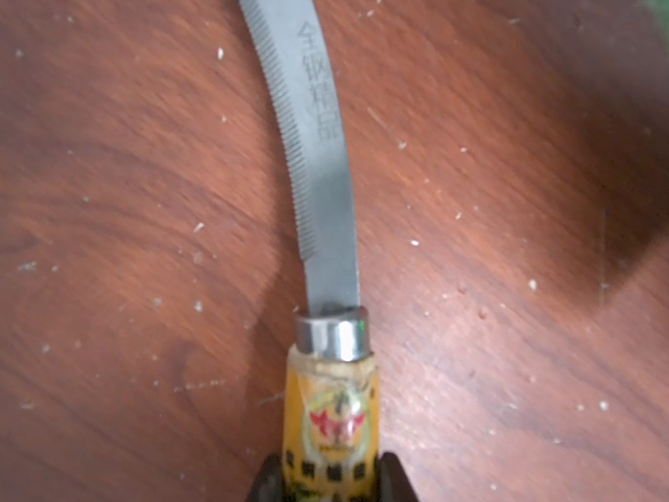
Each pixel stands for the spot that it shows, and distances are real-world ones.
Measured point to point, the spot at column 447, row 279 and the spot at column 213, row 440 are 7.1 cm apart.
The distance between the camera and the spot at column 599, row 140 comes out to 11.2 cm.
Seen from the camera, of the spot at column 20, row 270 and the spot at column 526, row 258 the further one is the spot at column 526, row 258.
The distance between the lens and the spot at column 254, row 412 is 9.9 cm.
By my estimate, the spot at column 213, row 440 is 9.7 cm from the camera.
